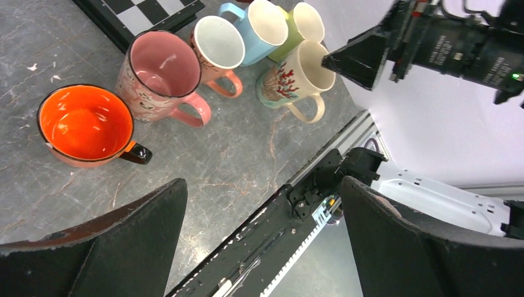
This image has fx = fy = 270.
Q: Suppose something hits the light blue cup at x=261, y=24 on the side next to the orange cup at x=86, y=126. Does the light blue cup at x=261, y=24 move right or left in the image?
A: right
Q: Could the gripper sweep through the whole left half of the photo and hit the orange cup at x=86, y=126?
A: yes
